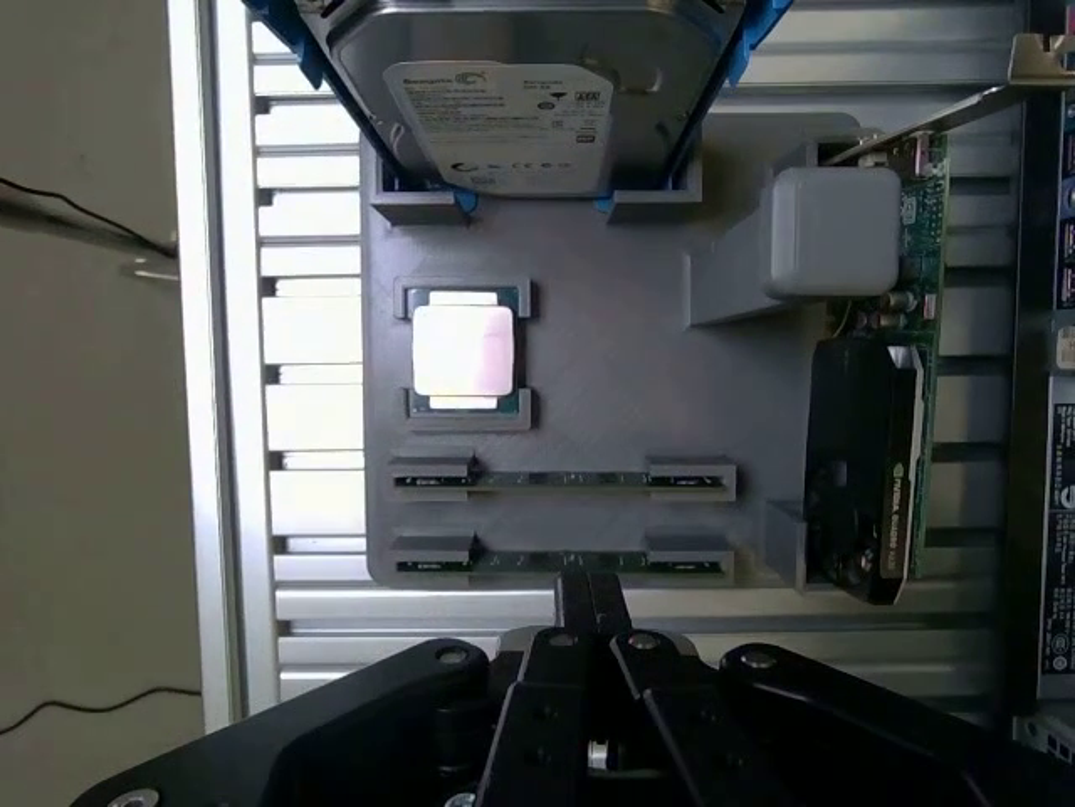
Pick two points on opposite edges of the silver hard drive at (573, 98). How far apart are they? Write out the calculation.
Actual span ≈ 10.1 cm
Edge pixels: (351, 98), (711, 98)
Span in the image = 711 − 351 = 360 px
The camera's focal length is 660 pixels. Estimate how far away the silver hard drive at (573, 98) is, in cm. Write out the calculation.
Distance from the camera = focal length × actual span ÷ span in the image = 660 × 10.1 ÷ 360 = 18.5 cm
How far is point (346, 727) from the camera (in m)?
0.09
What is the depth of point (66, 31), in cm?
112.9
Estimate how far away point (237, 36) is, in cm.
29.2
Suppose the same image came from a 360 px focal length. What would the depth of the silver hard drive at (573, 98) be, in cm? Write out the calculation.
Distance from the camera = focal length × actual span ÷ span in the image = 360 × 10.1 ÷ 360 = 10.1 cm
